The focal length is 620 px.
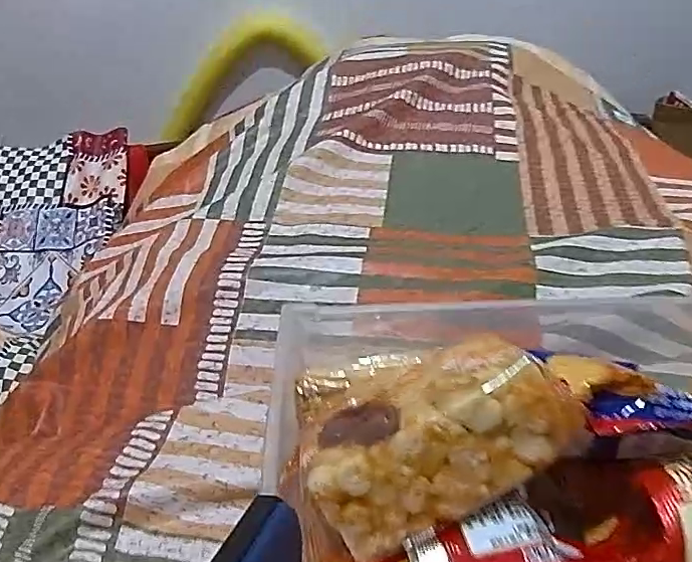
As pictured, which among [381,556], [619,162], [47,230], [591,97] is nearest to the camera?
[381,556]

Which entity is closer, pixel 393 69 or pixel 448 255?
pixel 448 255

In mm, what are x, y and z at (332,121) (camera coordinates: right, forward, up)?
(-17, 577, 151)

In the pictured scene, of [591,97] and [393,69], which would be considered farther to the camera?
[591,97]

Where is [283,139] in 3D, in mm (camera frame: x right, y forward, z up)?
(-63, 572, 132)

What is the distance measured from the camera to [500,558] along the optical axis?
145 millimetres

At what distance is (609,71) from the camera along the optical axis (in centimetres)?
155.3

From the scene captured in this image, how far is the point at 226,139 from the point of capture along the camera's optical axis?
620mm

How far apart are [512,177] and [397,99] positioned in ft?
0.485

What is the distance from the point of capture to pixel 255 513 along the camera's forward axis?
106 mm

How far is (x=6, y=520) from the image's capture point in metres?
0.262

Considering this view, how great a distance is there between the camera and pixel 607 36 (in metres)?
1.490

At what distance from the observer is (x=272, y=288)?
41.1cm

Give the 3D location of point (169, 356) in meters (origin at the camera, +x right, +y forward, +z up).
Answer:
(-0.116, 0.386, -0.045)

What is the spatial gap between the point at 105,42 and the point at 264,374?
1.365 metres

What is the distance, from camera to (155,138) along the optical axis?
1561 mm

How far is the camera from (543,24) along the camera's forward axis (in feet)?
4.831

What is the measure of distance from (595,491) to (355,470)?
94mm

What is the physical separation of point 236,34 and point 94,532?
4.583 ft

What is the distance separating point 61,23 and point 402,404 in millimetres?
1583

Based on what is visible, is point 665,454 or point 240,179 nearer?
point 665,454

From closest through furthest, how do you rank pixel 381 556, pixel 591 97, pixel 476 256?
pixel 381 556 < pixel 476 256 < pixel 591 97

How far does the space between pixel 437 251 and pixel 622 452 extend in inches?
10.11
